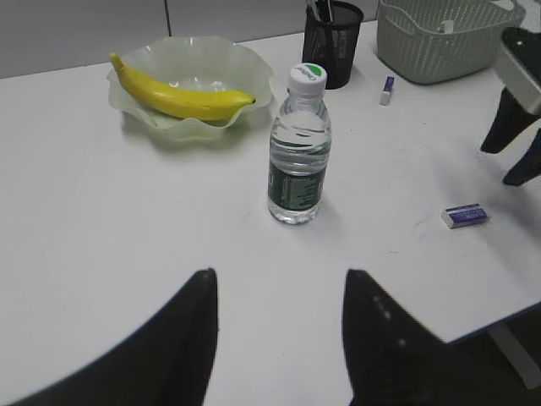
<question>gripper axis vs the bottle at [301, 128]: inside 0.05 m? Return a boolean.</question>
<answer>True</answer>
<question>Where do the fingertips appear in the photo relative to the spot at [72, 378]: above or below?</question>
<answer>Above</answer>
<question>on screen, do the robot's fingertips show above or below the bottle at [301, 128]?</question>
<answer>Below</answer>
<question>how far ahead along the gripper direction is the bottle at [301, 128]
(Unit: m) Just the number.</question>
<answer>0.259</answer>
